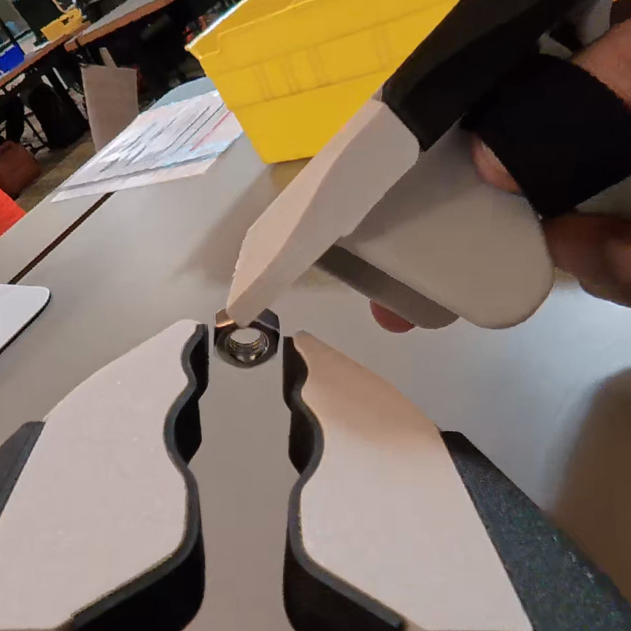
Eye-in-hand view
Is it the spot at pixel [584, 89] or the spot at pixel [569, 504] that's farther from the camera?
=> the spot at pixel [569, 504]
Who's farther from the camera here, the spot at pixel [94, 626] or the spot at pixel [505, 5]?
=> the spot at pixel [505, 5]
between the spot at pixel [341, 536] and the spot at pixel [441, 242] which is further from camera
=> the spot at pixel [441, 242]
The spot at pixel [214, 228]: more than 21 centimeters from the lens or not?
=> yes
Quick check: how far is the spot at pixel [584, 89] from the spot at pixel [505, 5]?
=> 2.1 centimeters
